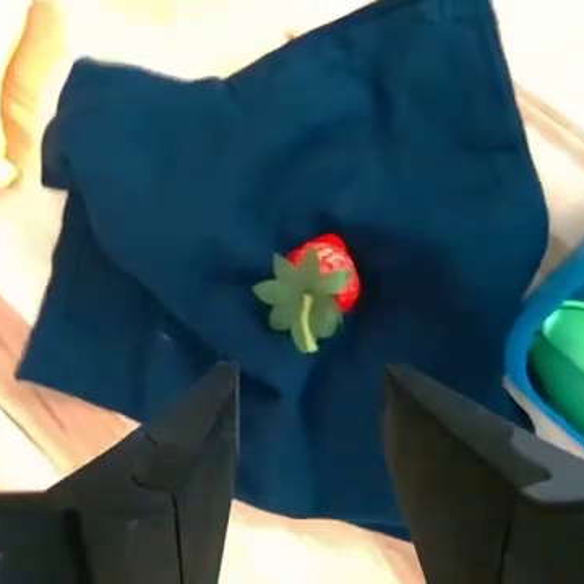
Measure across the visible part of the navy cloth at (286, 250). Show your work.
Physical span ≈ 20.7 cm
Edge pixels: (264, 510), (306, 33)
Span in pixels = √((306 - 264)² + (510 - 33)²) = 479 px
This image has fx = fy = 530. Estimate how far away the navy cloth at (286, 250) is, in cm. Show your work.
Distance from the camera = focal length × physical span / span in pixels = 530 × 20.7 / 479 = 22.9 cm
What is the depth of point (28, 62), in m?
0.264
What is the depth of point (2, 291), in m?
0.267
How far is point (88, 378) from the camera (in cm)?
25.2
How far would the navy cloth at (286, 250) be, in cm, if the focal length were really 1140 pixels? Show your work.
Distance from the camera = focal length × physical span / span in pixels = 1140 × 20.7 / 479 = 49.3 cm
